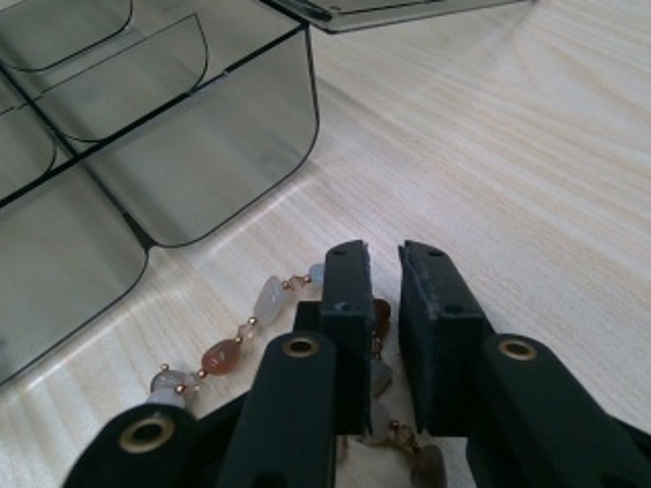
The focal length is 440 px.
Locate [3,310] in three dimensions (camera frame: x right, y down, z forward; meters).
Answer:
(-0.073, 0.015, 0.102)

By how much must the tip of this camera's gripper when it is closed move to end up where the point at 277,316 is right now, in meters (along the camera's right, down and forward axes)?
(-0.025, 0.012, 0.004)

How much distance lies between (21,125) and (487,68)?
0.575ft

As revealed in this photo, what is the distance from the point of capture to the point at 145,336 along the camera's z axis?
0.12m

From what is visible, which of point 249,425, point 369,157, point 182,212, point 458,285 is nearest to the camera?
point 249,425

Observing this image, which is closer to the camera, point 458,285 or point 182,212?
point 458,285

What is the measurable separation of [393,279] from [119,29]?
0.17 m

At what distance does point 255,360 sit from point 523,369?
0.07 metres

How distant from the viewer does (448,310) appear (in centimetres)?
7.1

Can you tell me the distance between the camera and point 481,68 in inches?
6.36

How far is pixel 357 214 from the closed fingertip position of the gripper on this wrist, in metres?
0.02

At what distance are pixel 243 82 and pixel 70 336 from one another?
8.0 centimetres

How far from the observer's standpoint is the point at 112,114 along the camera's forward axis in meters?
0.17

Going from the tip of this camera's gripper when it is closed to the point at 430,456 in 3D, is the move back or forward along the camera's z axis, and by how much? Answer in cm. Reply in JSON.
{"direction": "back", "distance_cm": 1.9}

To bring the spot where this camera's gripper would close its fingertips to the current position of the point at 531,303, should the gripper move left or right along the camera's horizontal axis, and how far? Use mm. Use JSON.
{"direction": "right", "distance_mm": 40}

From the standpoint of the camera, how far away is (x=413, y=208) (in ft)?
0.43

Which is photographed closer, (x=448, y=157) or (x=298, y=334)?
(x=298, y=334)

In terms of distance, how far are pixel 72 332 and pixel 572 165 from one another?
152 millimetres

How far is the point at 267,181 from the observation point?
13.6 centimetres

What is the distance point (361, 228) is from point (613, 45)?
4.93 inches

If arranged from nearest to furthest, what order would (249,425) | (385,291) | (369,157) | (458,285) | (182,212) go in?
1. (249,425)
2. (458,285)
3. (385,291)
4. (182,212)
5. (369,157)

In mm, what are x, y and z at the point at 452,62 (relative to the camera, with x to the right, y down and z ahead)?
(48, -69, 165)

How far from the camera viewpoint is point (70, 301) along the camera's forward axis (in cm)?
11.3

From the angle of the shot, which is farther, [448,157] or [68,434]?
[448,157]

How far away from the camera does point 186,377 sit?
10.9 cm

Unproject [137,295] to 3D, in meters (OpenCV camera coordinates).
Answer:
(-0.052, 0.014, 0.123)

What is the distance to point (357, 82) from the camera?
164 millimetres
